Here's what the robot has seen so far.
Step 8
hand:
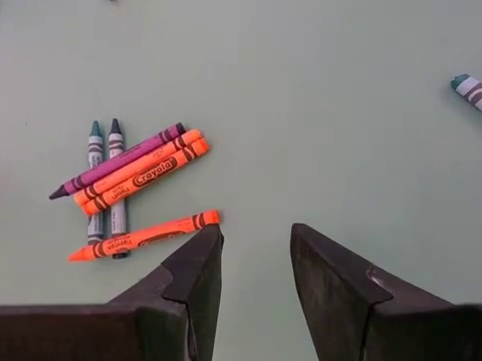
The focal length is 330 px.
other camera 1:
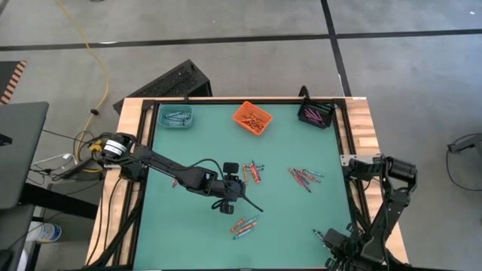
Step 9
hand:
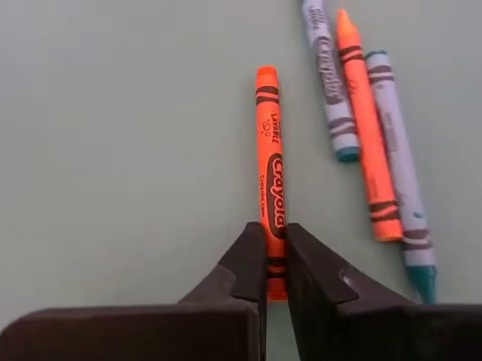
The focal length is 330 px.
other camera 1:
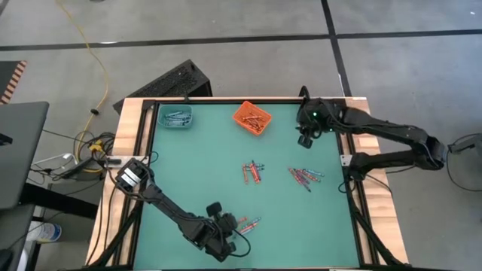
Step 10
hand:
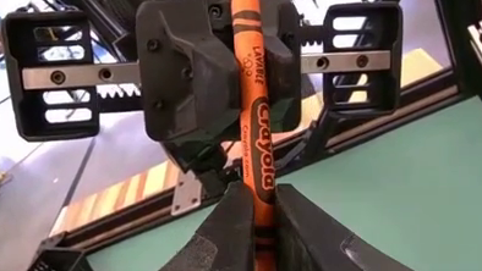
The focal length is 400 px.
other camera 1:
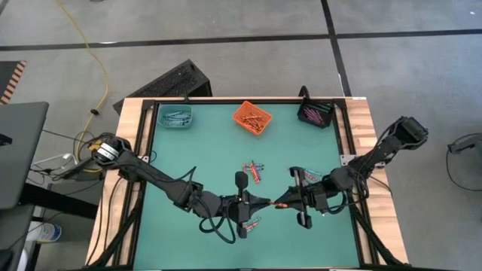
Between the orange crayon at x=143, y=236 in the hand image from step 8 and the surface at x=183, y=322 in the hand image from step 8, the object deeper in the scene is the orange crayon at x=143, y=236 in the hand image from step 8.
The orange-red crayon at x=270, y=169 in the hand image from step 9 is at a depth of 4.2 inches.
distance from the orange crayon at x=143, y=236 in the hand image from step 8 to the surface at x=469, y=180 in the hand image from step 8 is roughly 6.5 inches
